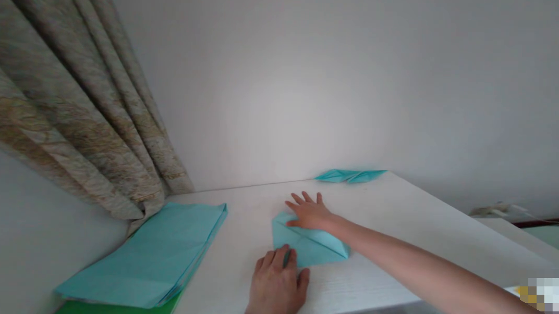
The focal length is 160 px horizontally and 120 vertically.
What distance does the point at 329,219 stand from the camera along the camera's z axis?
35.2 cm

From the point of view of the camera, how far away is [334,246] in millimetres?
346

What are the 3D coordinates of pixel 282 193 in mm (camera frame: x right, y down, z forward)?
(12, 179, 589)

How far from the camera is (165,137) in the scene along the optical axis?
48.3cm

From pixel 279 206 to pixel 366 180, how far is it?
0.356 m

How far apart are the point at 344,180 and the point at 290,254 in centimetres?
39.6

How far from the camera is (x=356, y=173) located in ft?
2.086

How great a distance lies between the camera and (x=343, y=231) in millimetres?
319

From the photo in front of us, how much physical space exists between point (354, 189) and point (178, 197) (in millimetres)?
642

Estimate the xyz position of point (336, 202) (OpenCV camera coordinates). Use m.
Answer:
(0.179, 0.188, 0.501)

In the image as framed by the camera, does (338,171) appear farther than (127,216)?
Yes

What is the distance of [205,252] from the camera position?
36.9cm

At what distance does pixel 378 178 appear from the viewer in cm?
61.0

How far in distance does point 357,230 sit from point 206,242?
1.157ft

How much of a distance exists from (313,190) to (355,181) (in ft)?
0.583

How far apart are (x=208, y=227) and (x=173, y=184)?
27.4cm

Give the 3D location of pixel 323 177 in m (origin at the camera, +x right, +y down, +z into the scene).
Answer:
(0.178, 0.110, 0.650)

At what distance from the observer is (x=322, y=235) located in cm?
37.5

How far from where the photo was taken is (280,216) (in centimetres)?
45.3
